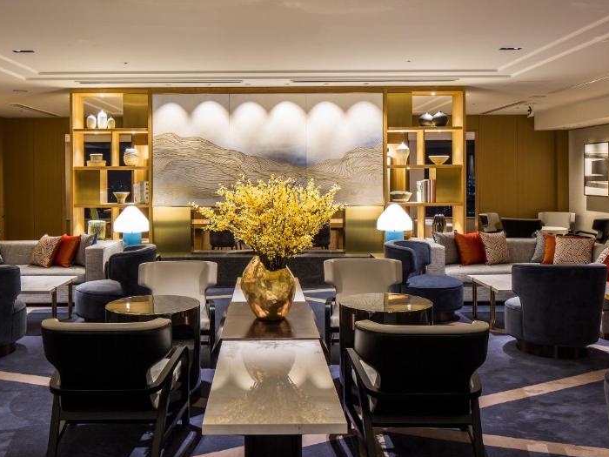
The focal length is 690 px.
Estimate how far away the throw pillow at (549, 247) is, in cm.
808.6
